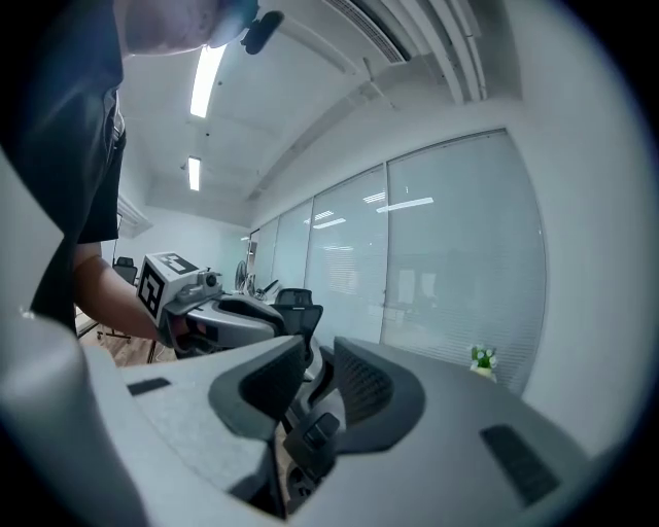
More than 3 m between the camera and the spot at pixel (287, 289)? no
